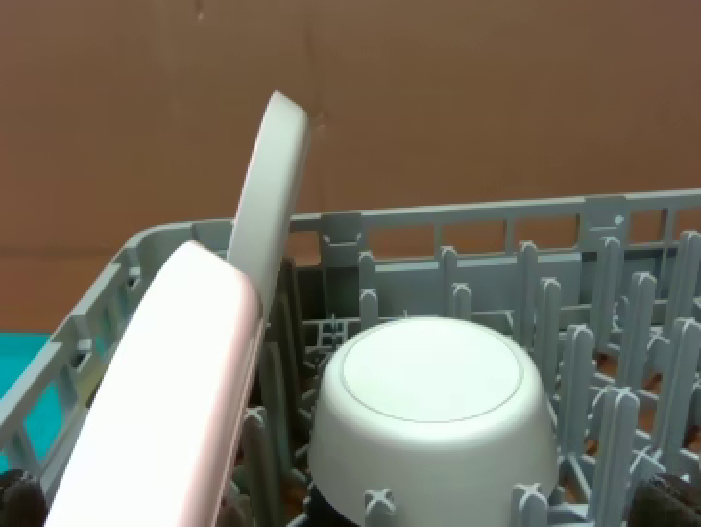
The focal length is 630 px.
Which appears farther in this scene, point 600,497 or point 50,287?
point 50,287

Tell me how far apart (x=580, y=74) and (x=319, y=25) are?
23.2cm

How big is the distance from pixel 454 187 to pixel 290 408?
12.09 inches

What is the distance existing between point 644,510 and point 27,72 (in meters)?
0.68

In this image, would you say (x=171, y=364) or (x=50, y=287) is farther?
(x=50, y=287)

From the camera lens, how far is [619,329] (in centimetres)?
44.6

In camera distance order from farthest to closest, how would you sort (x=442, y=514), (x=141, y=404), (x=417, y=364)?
(x=417, y=364), (x=442, y=514), (x=141, y=404)

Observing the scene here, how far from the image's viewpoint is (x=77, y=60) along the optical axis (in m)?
0.61

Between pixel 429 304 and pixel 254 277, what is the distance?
0.23 m

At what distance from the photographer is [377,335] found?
0.30m

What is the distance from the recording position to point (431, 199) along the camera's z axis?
610mm

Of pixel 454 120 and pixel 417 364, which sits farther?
pixel 454 120

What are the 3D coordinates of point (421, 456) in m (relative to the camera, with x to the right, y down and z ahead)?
(0.028, 0.075, 0.241)

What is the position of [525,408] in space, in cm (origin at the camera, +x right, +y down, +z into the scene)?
(7.1, 5.9, 25.4)

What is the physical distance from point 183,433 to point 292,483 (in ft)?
0.80

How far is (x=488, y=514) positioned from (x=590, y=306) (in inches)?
9.96

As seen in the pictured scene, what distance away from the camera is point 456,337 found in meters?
0.30

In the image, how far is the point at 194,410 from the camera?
0.11 metres

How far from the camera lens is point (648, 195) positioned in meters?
0.44

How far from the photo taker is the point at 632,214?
46.0cm

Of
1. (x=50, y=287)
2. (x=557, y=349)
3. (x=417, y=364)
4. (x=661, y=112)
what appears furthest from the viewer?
(x=50, y=287)

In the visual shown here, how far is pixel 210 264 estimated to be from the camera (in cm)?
14.8

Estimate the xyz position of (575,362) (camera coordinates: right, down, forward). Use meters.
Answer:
(0.114, 0.050, 0.316)
